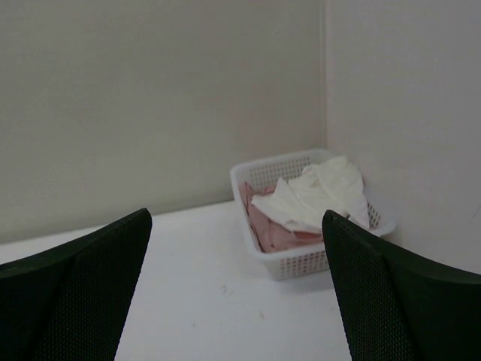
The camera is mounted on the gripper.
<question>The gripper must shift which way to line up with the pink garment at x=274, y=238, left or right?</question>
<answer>right</answer>
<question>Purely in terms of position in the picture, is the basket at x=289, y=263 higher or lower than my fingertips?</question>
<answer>lower</answer>
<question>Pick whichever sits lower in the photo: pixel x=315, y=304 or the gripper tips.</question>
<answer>pixel x=315, y=304</answer>
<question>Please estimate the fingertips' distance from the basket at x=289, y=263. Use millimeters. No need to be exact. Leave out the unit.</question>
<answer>397</answer>
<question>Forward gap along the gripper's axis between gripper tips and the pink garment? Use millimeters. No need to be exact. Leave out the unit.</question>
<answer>190</answer>
